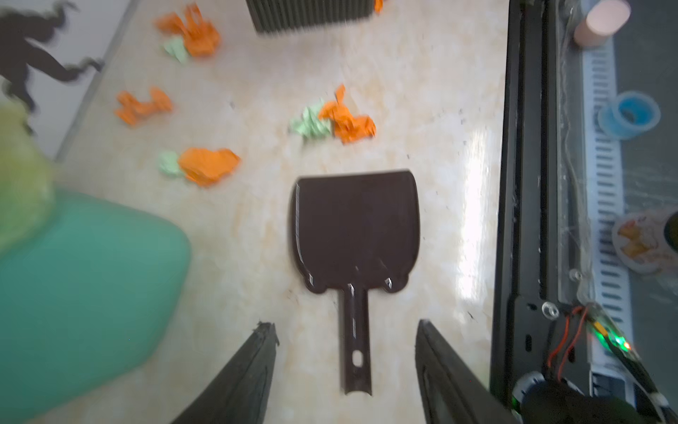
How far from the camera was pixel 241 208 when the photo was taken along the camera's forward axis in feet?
1.133

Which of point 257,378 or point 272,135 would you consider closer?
point 257,378

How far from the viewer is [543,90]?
1.080 feet

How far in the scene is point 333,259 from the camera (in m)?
0.303

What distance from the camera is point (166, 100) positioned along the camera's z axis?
401 mm

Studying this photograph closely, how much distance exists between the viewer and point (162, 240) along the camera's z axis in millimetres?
282

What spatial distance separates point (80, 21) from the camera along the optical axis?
1.471 ft

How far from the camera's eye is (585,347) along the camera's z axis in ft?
0.804

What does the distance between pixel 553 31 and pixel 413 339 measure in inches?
17.57

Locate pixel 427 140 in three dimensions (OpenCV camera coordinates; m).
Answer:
(0.117, -0.080, 0.332)

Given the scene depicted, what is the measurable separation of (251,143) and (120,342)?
26.9 centimetres

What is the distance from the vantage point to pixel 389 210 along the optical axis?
31.2cm

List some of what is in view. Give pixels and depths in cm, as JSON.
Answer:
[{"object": "green bin", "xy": [73, 275], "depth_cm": 18.4}, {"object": "dark dustpan", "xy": [356, 227], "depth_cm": 31.2}]

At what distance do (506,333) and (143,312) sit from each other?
410 millimetres

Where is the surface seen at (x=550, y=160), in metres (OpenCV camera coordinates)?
(0.264, -0.049, 0.302)

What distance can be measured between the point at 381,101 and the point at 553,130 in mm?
228

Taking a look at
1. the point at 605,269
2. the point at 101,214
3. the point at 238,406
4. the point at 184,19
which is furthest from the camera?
the point at 184,19

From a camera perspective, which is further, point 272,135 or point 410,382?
point 272,135
